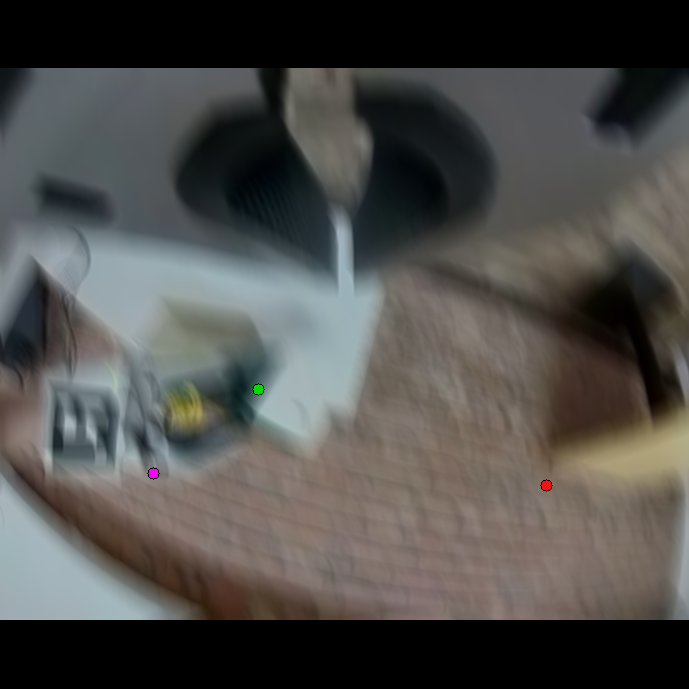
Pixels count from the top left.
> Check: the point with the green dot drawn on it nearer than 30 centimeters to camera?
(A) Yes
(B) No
A
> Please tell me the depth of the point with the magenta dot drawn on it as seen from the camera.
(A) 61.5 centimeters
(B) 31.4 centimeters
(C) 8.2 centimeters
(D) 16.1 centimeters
A
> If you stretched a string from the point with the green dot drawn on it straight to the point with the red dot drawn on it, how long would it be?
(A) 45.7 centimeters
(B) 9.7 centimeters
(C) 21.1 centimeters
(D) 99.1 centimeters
D
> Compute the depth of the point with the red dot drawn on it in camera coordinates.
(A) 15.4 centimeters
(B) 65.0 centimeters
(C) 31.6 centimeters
B
